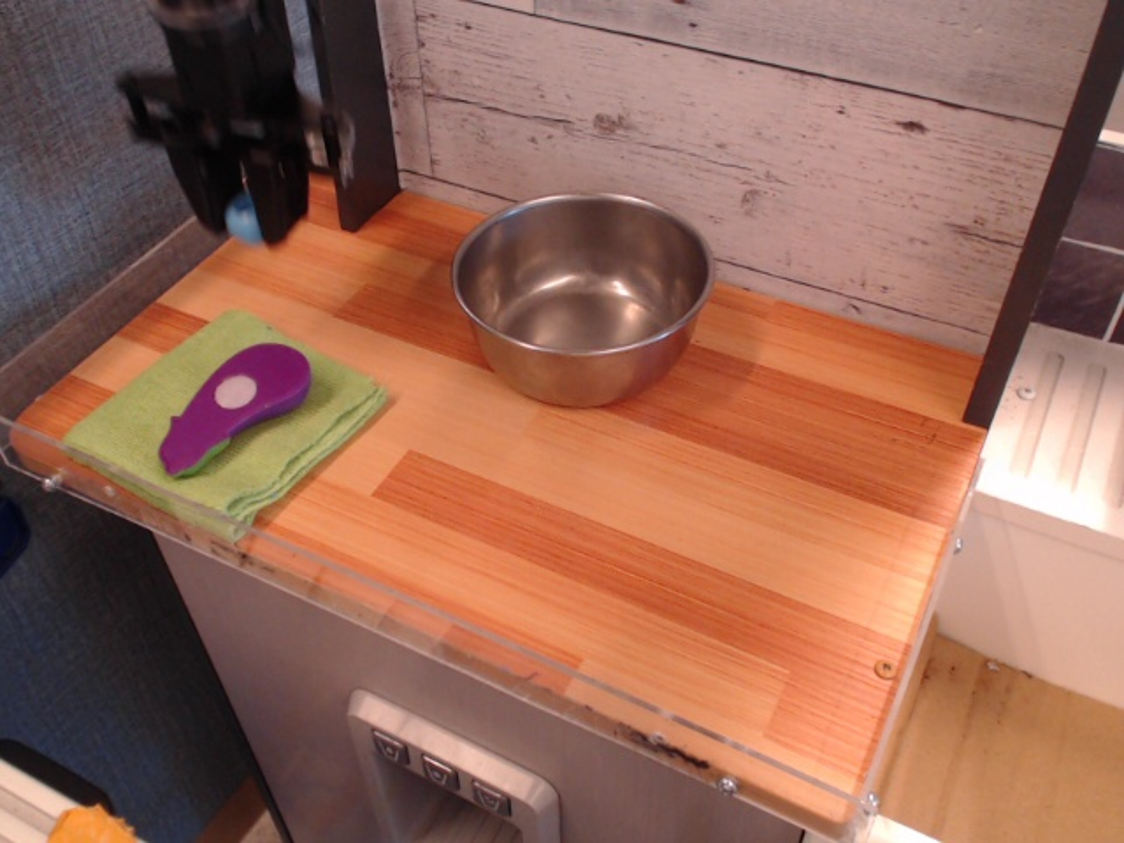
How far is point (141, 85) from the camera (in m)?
0.441
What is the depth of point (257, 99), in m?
0.433
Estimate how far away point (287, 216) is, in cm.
45.9
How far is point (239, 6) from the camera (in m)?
0.397
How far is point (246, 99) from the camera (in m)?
0.426
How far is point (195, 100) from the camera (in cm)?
42.9
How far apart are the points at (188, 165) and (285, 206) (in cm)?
4.4
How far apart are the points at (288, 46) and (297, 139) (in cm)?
3.9
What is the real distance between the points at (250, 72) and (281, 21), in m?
0.029
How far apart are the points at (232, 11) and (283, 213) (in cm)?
8.8
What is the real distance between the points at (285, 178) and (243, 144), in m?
0.024
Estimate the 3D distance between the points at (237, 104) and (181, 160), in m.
0.046
